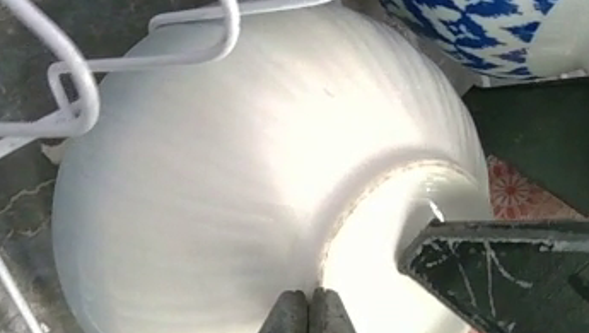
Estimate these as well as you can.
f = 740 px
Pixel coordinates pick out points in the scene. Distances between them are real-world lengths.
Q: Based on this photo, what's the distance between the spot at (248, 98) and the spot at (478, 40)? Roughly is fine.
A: ~7 cm
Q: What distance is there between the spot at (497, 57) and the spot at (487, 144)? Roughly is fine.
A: ~5 cm
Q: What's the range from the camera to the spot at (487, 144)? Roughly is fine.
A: ~24 cm
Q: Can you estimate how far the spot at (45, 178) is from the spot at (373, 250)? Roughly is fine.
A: ~10 cm
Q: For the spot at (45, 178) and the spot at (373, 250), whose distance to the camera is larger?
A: the spot at (45, 178)
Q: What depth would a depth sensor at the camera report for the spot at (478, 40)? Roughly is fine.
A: ~19 cm
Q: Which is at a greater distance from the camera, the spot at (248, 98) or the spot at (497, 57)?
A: the spot at (497, 57)
